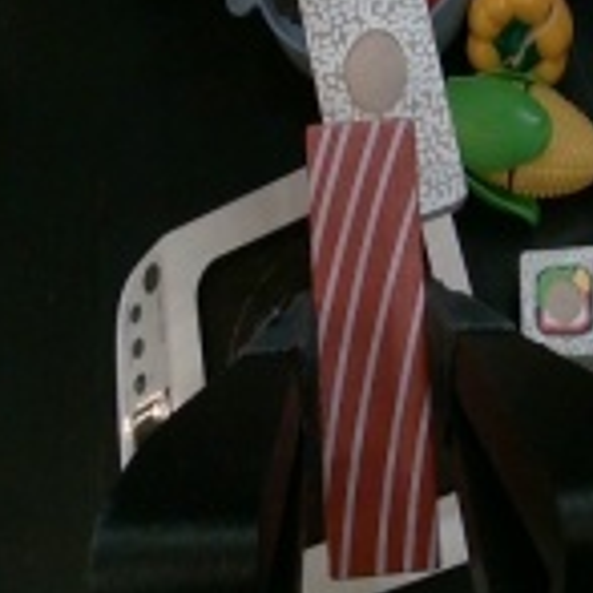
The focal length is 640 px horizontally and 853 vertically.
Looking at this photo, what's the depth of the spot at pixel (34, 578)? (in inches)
13.3
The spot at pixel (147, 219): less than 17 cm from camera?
Nope.
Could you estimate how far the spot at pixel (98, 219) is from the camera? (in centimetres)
39.3
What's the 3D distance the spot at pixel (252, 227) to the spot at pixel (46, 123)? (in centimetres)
18.3
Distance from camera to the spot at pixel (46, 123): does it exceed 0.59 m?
Nope.
